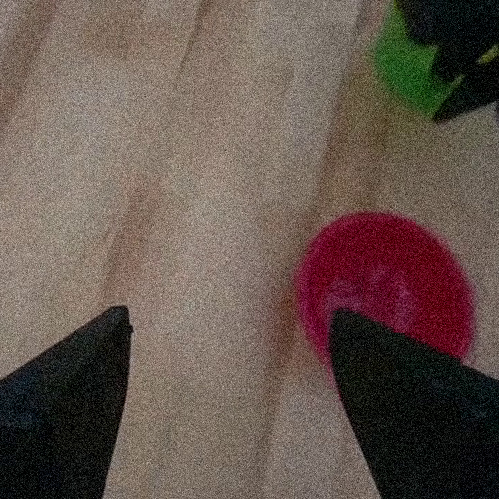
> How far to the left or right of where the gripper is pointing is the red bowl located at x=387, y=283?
Right: 12.7 centimeters
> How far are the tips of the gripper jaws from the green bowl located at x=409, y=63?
34.0 centimeters
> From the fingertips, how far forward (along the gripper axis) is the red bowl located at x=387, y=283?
20.3 centimeters
